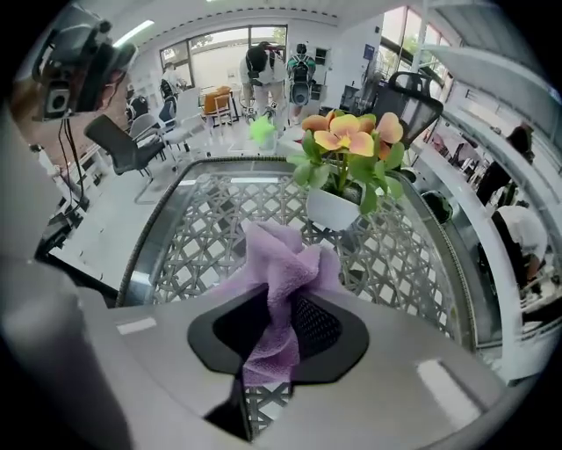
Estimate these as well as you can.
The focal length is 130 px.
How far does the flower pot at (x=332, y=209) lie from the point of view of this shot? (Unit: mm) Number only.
158
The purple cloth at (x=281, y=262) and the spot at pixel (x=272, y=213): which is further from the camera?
spot at pixel (x=272, y=213)
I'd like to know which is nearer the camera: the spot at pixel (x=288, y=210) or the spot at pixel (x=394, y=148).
spot at pixel (x=394, y=148)
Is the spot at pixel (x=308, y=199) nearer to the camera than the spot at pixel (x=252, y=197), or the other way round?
spot at pixel (x=308, y=199)
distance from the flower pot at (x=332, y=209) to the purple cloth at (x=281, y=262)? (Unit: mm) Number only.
98
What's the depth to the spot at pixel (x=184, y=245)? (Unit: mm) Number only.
174
